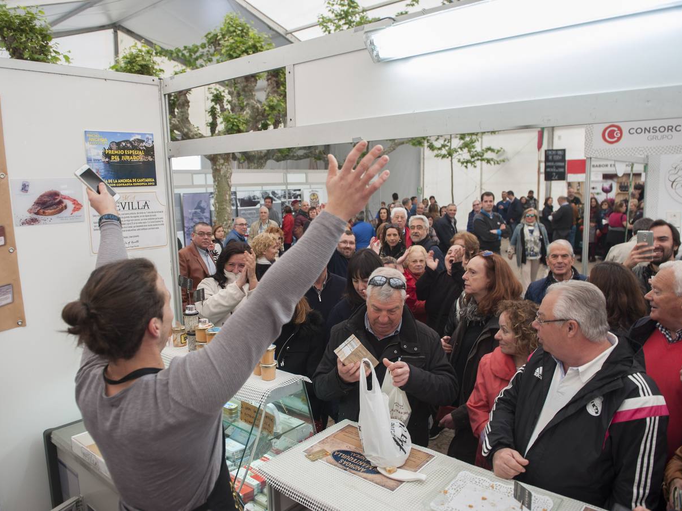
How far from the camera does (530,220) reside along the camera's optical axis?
8.54 m

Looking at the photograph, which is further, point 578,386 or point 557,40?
point 557,40

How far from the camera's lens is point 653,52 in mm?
2120

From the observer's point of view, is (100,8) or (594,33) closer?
(594,33)

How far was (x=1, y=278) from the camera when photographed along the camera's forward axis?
2805 millimetres

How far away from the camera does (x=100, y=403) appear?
1.16m

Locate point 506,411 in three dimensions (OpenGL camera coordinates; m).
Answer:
(0.74, -0.71, -2.15)

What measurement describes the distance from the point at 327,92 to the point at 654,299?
86.9 inches

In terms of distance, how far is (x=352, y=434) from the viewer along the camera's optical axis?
227cm

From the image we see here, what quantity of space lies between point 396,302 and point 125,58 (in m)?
3.88

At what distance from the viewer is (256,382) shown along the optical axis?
2.46m

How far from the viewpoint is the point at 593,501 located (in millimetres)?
1845

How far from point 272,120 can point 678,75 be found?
3.77 meters

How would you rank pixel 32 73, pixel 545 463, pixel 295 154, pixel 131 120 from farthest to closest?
pixel 295 154 → pixel 131 120 → pixel 32 73 → pixel 545 463

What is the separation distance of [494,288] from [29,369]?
3113 mm

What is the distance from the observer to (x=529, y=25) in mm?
2329

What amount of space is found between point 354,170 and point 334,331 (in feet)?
5.78

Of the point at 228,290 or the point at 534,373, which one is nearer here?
the point at 534,373

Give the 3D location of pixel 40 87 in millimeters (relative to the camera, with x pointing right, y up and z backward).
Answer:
(-1896, 1061, -2919)

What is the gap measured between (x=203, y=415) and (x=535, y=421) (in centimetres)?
150

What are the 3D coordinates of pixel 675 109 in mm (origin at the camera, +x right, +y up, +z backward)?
(1455, 635, -2093)

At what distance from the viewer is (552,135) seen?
1818 cm

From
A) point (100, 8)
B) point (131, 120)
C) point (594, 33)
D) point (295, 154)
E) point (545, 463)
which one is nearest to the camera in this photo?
point (545, 463)
